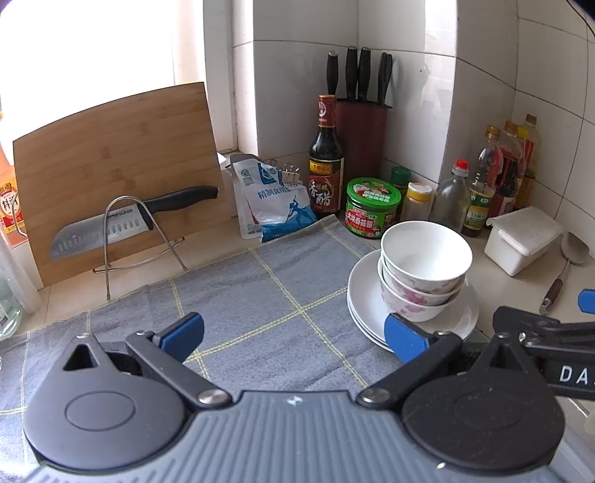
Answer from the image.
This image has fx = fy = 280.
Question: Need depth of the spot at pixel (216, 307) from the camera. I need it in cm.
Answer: around 35.9 centimeters

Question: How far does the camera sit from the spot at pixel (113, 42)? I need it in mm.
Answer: around 392 millimeters

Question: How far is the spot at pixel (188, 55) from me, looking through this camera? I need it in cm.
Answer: around 50.3 centimeters

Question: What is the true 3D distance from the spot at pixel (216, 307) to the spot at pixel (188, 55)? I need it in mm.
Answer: around 569 millimeters

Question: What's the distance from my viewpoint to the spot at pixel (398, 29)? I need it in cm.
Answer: around 39.3 centimeters

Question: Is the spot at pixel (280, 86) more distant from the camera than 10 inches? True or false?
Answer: true

